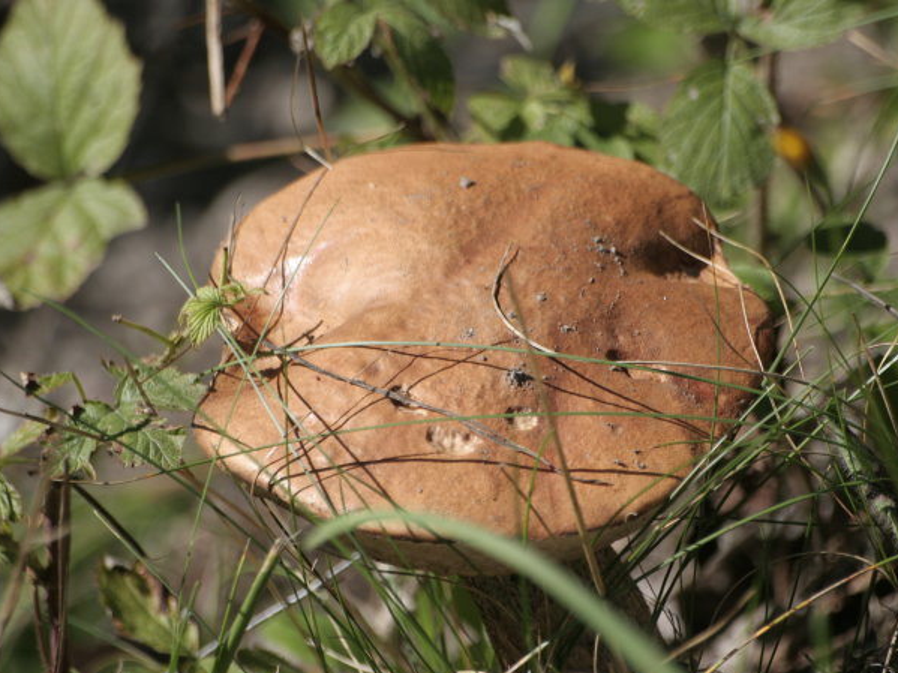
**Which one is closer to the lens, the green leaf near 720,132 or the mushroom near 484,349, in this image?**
the mushroom

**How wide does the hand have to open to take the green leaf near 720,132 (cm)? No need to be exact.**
around 3 centimeters

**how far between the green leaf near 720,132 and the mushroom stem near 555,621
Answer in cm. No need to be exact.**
around 15 centimeters

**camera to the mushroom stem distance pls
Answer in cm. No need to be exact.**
around 35 centimeters

